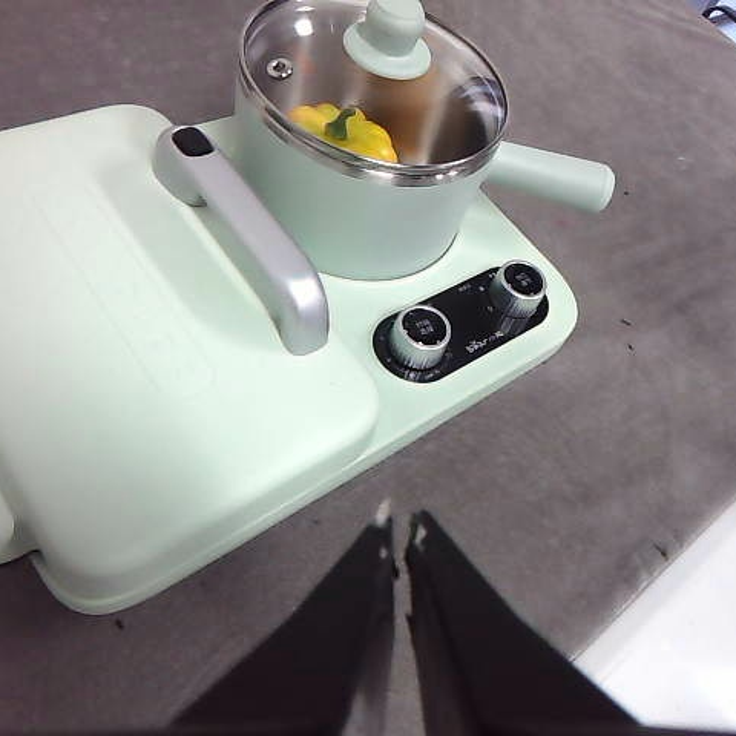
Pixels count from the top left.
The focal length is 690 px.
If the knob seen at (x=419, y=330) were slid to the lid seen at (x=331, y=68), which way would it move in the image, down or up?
up
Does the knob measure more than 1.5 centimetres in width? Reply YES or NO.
YES
